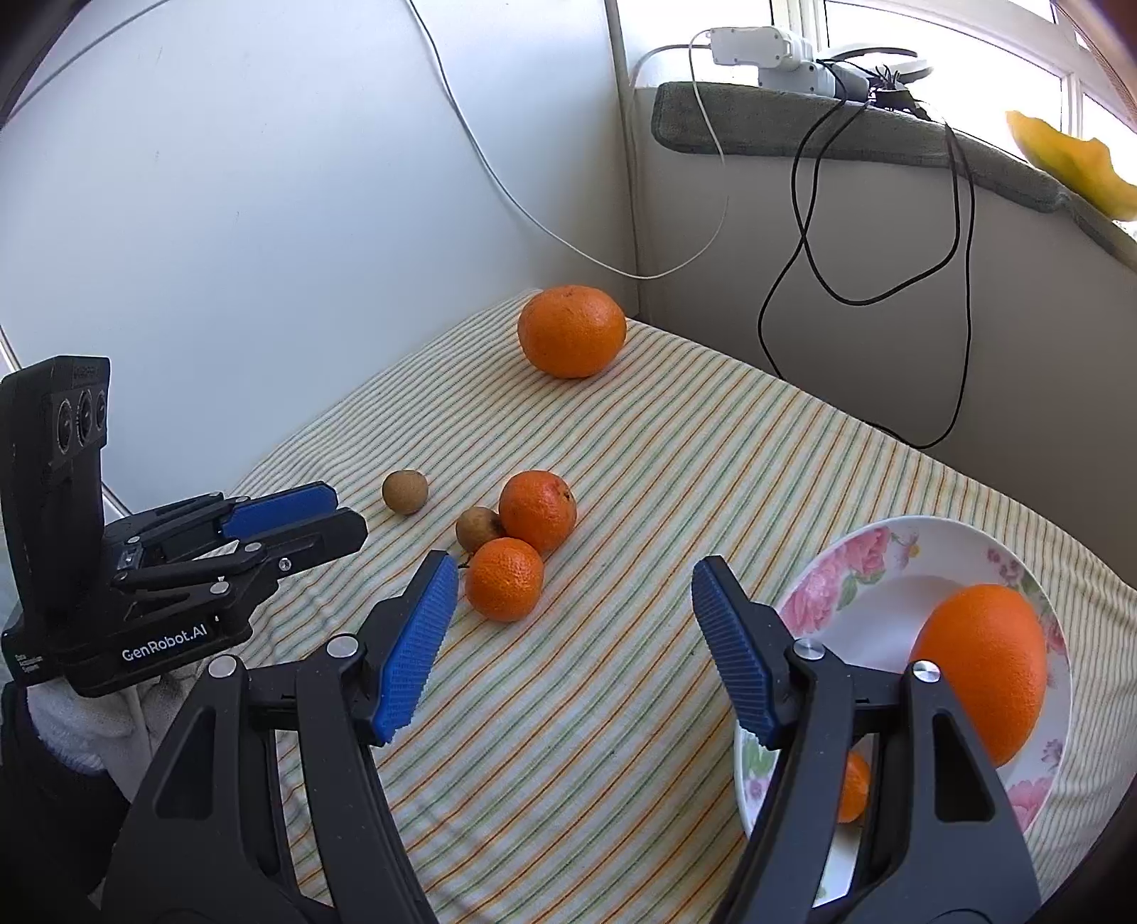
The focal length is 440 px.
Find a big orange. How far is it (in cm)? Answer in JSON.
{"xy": [572, 330], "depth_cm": 26.3}
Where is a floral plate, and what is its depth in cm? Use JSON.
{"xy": [839, 582], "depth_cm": 14.6}
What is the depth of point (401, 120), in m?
0.246
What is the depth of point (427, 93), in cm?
24.5
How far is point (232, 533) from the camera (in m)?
0.154
